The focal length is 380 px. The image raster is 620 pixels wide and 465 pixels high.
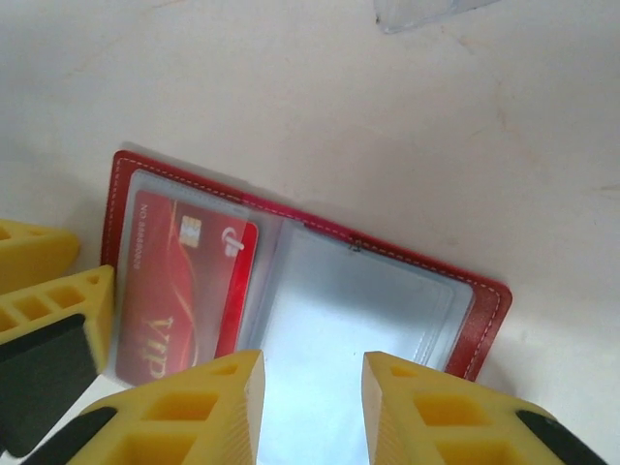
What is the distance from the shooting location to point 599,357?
12.5 cm

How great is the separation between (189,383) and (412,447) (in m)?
0.04

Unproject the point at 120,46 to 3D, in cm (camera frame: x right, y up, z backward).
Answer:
(-7.5, 7.5, -15.2)

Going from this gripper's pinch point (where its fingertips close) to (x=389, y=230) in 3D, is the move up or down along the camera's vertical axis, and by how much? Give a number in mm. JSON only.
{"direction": "up", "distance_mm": 35}

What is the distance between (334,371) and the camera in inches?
5.61

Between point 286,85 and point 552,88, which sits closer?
point 552,88

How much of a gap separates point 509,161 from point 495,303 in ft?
0.16

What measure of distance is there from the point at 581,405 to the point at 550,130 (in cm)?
9.3

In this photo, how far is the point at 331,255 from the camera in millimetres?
137

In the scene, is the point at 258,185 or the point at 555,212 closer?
the point at 555,212

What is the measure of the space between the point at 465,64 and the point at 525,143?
32 millimetres

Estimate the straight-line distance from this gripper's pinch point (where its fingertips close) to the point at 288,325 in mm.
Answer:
52

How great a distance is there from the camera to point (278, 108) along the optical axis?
13.9 centimetres

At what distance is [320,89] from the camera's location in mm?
134

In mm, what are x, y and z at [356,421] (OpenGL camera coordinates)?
(19, -73, -146)

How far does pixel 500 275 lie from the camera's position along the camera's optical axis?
129 mm

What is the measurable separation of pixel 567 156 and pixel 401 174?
51 mm

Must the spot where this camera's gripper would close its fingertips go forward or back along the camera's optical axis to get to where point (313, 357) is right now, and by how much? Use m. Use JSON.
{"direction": "forward", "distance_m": 0.050}

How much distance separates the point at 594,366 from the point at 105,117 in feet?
0.68

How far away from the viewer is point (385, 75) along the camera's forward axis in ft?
0.42

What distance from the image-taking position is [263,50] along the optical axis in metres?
0.14

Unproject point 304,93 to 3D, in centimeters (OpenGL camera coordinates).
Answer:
(-0.1, 5.0, -13.6)

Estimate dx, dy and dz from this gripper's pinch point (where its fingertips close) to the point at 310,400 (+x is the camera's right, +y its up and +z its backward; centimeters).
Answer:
(0.0, -3.2, -5.5)

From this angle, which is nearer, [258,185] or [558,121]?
[558,121]

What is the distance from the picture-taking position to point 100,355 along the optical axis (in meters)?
0.14
